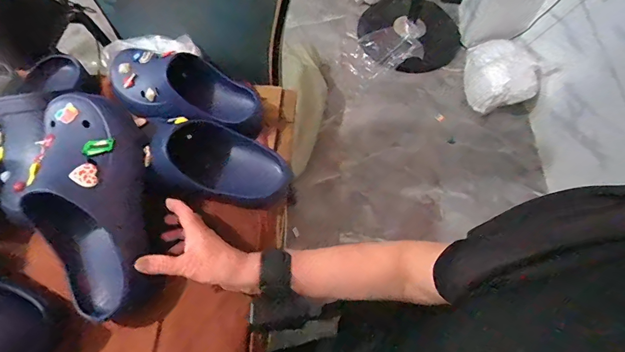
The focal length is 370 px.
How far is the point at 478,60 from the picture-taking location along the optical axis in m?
1.08

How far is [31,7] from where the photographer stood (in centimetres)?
88.9

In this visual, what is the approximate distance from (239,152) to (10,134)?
0.977 ft

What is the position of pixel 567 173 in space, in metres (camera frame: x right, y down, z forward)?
(0.692, -0.006, 0.998)

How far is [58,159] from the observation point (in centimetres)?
41.7

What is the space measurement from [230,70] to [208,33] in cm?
6.7

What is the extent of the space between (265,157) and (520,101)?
3.066 ft

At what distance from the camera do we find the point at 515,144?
43.89 inches

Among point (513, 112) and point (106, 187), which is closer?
point (106, 187)

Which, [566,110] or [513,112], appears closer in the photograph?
[566,110]

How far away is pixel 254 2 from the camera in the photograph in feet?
1.76

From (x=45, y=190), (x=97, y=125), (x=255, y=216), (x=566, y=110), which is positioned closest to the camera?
(x=45, y=190)

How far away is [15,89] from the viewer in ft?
1.89

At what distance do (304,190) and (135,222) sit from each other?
2.121 ft

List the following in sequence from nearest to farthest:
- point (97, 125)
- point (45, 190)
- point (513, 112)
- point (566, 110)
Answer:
point (45, 190) < point (97, 125) < point (566, 110) < point (513, 112)

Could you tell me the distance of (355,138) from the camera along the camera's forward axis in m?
1.17

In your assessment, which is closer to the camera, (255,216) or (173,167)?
(173,167)

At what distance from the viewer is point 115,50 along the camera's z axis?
60.7 cm

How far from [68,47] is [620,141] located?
5.700ft

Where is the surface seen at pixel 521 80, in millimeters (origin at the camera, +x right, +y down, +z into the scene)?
(611, -280, 1071)

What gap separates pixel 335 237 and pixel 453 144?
1.590 ft

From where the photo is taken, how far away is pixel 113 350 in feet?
1.42

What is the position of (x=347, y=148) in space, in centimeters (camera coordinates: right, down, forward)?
(10.8, -8.5, 113.3)
